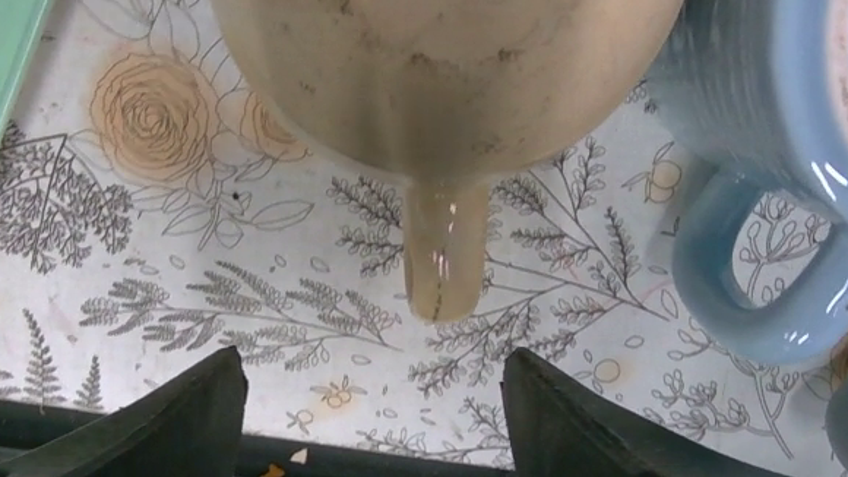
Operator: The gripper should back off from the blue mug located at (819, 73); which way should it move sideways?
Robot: left
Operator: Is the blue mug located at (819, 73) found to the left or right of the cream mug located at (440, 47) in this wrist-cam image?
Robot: right
